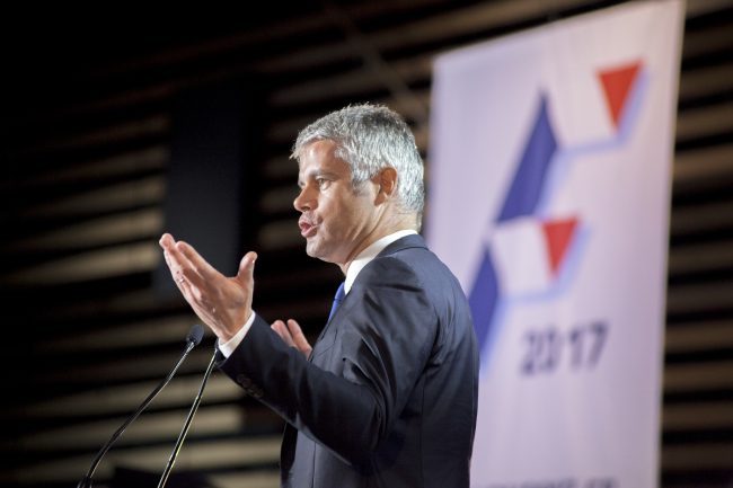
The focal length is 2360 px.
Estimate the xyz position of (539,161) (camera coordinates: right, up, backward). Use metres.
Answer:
(0.73, 0.35, -9.98)

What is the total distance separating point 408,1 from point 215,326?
933 centimetres

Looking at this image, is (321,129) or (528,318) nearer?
(321,129)

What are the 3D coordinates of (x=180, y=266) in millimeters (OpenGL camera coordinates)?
(-331, -40, -4219)

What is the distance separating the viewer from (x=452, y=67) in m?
10.9

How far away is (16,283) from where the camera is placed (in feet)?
51.8

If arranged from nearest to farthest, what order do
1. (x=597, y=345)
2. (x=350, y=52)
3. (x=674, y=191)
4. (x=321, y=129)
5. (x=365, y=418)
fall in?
1. (x=365, y=418)
2. (x=321, y=129)
3. (x=597, y=345)
4. (x=674, y=191)
5. (x=350, y=52)

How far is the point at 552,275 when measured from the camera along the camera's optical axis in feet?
31.6

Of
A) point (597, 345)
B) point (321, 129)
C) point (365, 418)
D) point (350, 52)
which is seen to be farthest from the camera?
point (350, 52)

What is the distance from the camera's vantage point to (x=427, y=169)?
1277 centimetres

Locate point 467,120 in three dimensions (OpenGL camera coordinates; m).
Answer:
(0.45, 0.56, -10.60)

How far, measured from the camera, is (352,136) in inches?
209

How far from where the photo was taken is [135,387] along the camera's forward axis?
14500 mm

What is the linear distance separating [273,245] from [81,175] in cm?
252

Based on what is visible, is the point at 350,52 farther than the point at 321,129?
Yes

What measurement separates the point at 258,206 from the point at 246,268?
387 inches

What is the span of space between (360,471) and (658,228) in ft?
15.5

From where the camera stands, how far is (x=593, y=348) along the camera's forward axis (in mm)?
9086

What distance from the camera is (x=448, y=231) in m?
10.4

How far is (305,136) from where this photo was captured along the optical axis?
543cm

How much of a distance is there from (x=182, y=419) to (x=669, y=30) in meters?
5.69

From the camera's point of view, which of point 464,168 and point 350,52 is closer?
point 464,168

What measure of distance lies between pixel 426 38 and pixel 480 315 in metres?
3.64
